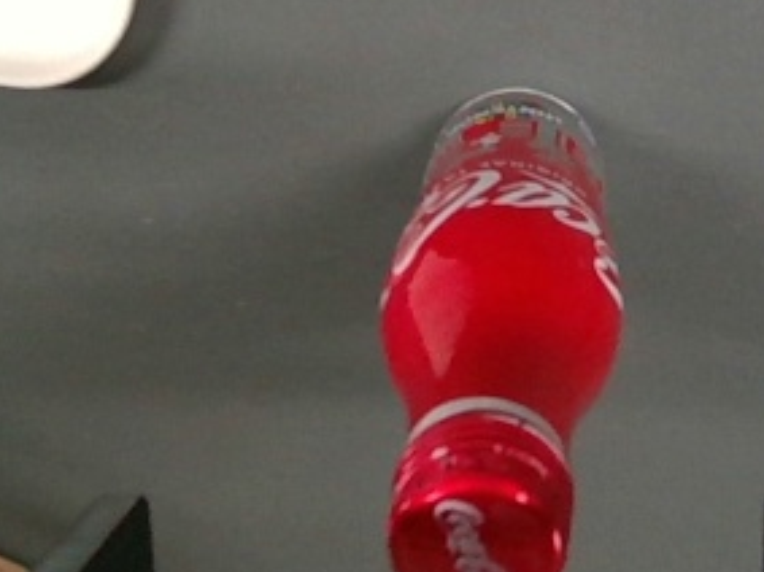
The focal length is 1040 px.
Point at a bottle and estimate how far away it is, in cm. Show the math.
Position in the image: (503, 306)
Edge pixels: (387, 356), (614, 356)
Apparent size = 614 - 387 = 227 px
True size ≈ 4.5 cm
Depth = focal length * true size / apparent size = 1040 * 4.5 / 227 = 20.6 cm
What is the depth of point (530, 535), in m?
0.150
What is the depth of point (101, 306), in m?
0.335
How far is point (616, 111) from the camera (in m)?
0.314
